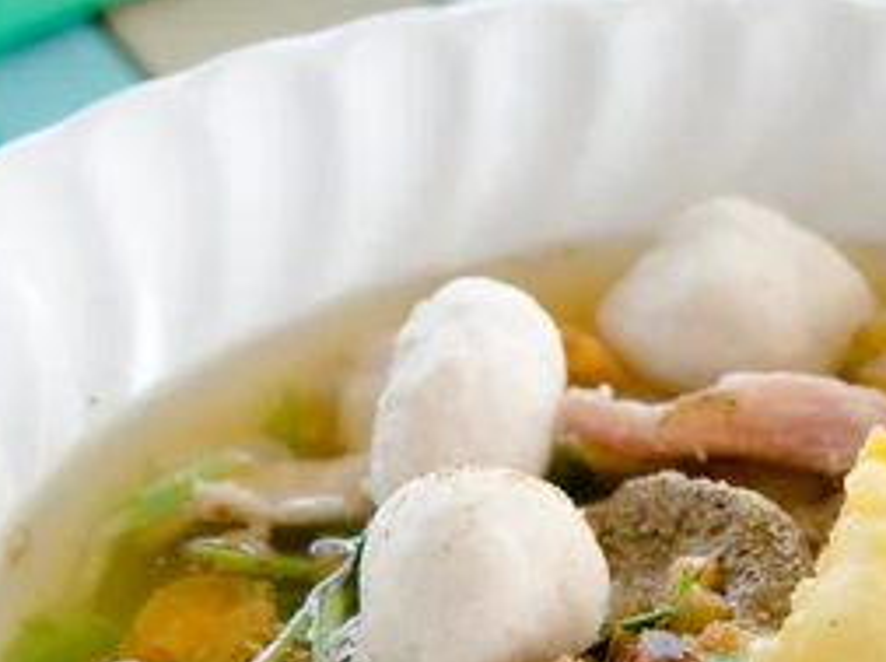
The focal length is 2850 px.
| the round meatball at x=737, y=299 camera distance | 30.8 cm |
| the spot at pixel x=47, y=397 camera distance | 30.2 cm |
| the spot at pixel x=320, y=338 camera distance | 32.3 cm |
